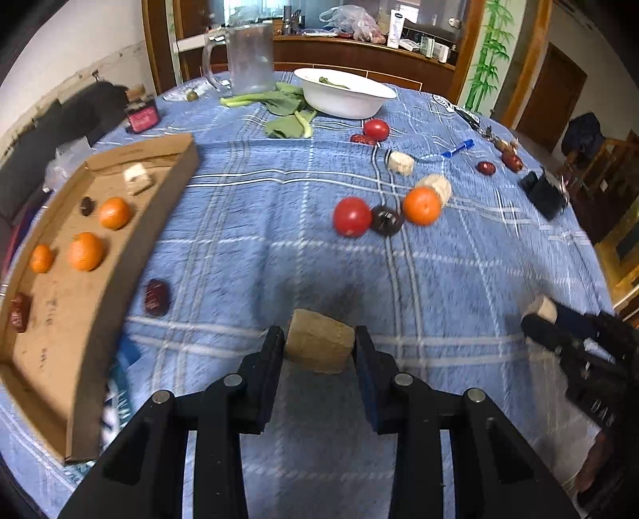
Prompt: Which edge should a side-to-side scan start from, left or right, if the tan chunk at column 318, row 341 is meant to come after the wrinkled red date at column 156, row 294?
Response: left

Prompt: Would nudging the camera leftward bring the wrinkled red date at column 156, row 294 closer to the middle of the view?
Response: yes

